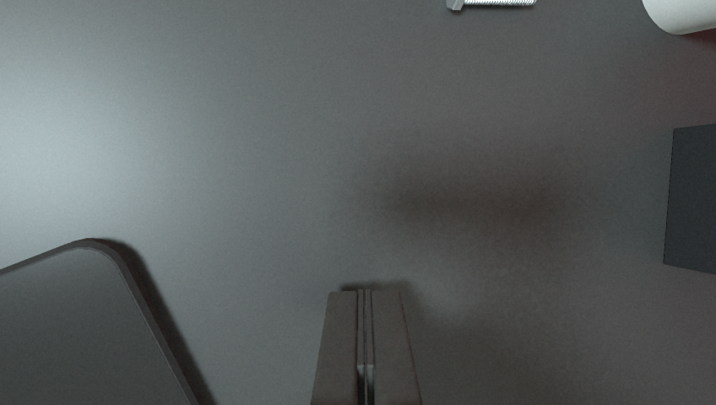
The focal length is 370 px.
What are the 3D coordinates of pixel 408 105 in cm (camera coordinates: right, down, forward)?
(1.8, -3.5, 13.5)

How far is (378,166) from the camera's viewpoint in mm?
133

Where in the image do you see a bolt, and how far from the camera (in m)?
[459,2], 0.131 m

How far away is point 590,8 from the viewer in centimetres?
15.6

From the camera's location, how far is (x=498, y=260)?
0.493 feet

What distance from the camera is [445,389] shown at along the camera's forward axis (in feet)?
0.481

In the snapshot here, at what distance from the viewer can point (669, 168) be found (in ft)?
0.577

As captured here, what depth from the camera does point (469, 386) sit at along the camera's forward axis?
150 mm

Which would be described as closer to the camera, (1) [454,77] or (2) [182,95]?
(2) [182,95]

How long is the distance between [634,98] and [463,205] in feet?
0.322

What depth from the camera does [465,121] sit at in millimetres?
142

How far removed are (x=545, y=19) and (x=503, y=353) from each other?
13.7cm

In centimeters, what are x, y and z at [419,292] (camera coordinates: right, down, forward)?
(2.3, 3.4, 14.1)

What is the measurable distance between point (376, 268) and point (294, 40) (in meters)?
0.083

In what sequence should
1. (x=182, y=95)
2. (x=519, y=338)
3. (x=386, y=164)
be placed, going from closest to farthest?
1. (x=182, y=95)
2. (x=386, y=164)
3. (x=519, y=338)

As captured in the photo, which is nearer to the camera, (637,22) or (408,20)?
(408,20)

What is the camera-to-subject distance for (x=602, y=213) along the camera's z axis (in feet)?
0.542

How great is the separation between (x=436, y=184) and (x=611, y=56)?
101 mm
